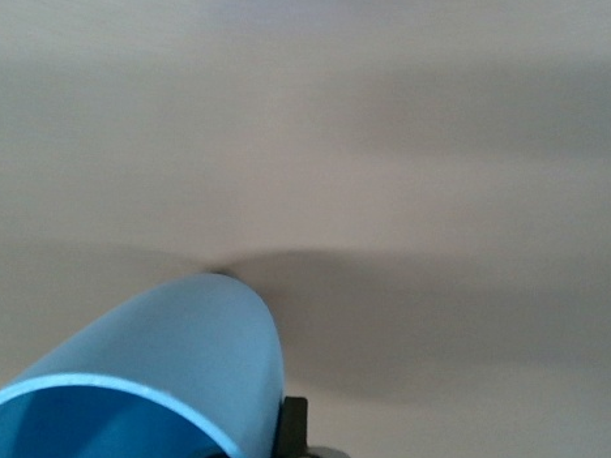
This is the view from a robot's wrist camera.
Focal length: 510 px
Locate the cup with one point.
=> (153, 380)
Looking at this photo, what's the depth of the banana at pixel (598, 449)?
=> I can't tell, because I don't see any banana.
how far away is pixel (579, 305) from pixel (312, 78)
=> Around 5.7 in.
